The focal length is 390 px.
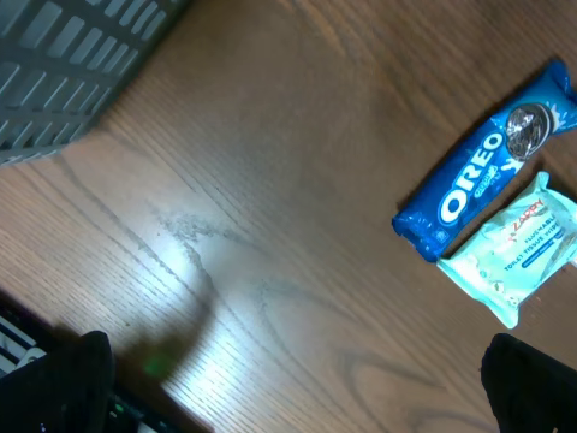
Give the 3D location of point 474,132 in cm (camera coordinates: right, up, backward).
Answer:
(16.1, 7.2, -33.4)

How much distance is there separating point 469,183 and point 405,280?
0.11 meters

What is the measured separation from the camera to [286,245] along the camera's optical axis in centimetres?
37.0

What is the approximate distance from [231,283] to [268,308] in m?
0.04

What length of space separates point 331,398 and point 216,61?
341mm

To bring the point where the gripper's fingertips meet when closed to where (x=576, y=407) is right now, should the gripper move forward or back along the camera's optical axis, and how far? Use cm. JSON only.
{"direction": "back", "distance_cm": 3.0}

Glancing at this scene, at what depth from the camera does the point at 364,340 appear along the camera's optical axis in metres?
0.38

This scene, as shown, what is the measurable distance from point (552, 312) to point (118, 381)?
0.43 meters

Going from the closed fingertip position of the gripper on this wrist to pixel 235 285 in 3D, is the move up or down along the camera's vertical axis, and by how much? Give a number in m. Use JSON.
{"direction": "down", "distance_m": 0.033}

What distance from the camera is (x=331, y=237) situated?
36.7 centimetres

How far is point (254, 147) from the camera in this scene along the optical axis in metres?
0.36

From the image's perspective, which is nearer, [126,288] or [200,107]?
[200,107]

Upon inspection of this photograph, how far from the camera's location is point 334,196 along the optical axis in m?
0.36

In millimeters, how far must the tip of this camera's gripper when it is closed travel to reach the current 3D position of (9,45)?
189

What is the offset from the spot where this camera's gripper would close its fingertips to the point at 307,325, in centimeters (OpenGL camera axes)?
(1.8, -7.2, -28.6)

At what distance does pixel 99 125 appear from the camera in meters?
0.36

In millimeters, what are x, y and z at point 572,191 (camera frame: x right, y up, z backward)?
(263, 23, -354)

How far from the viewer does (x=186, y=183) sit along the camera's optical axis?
0.36 m

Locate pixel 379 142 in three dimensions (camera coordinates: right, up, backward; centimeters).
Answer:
(8.3, 6.7, -35.3)

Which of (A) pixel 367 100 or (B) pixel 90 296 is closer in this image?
(A) pixel 367 100

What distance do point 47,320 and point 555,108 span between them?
0.50 m

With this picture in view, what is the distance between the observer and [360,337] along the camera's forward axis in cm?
38.1

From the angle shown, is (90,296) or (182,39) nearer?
(182,39)

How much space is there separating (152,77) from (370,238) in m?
0.25

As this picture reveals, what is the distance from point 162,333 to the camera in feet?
1.27
